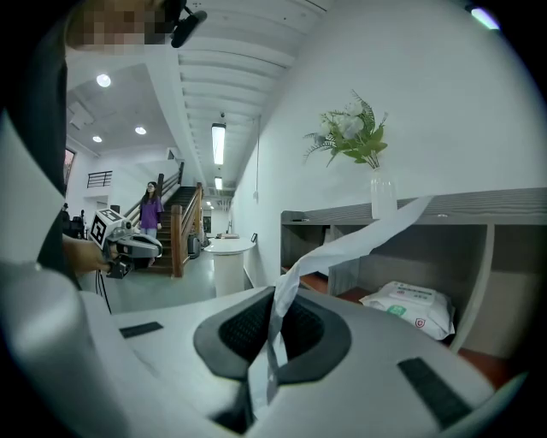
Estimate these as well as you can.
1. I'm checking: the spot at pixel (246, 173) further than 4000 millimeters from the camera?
no
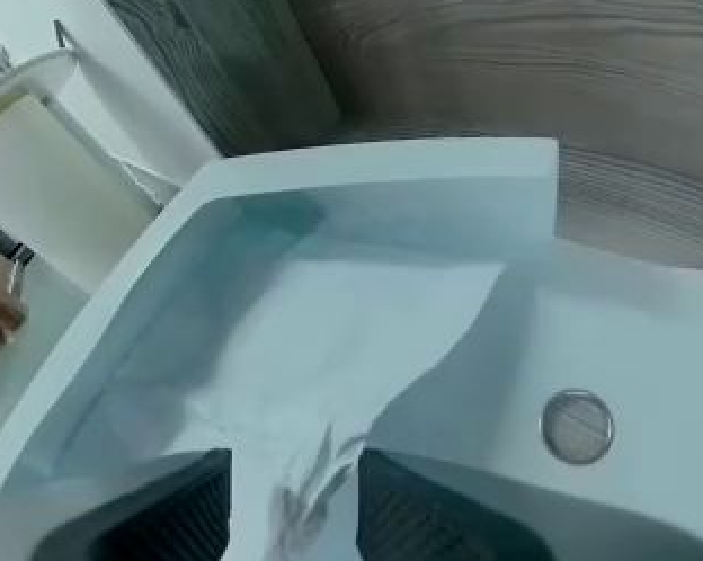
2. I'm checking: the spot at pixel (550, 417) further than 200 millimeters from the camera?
no
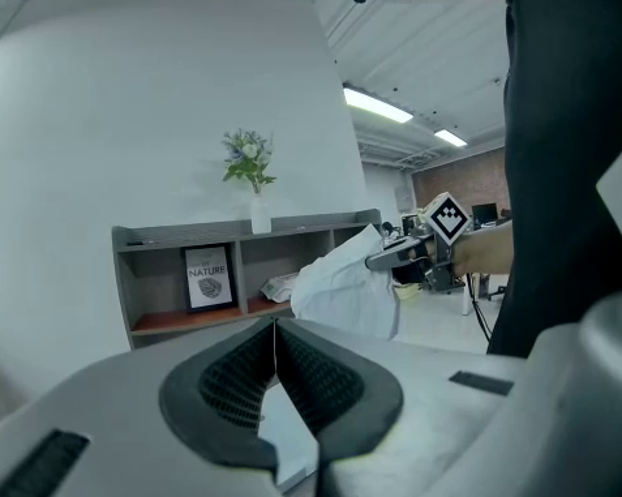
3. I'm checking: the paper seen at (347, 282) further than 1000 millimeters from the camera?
no
